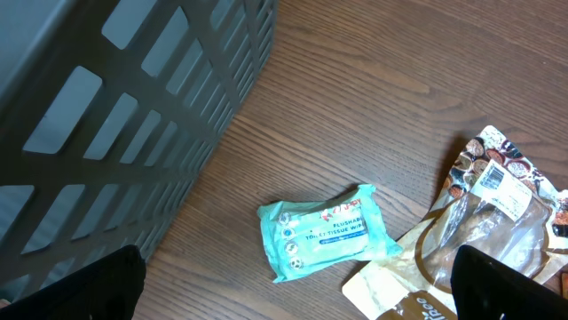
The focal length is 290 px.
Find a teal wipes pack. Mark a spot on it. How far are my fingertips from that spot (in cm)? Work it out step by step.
Where the fingertips would meet: at (282, 263), depth ≈ 9.5 cm
Teal wipes pack: at (322, 234), depth ≈ 27.4 cm
Ahead = object depth − fingertip depth = 27.4 − 9.5 = 17.9 cm
Right of the fingertips ≈ 3.6 cm
Down from the fingertips ≈ 3.6 cm
Total distance = √(ahead² + right² + down²) = √(17.9² + 3.6² + 3.6²) = 18.6 cm
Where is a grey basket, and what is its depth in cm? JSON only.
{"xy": [129, 72], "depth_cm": 11.0}
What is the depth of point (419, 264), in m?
0.28
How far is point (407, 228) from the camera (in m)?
0.30
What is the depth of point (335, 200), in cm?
28.7
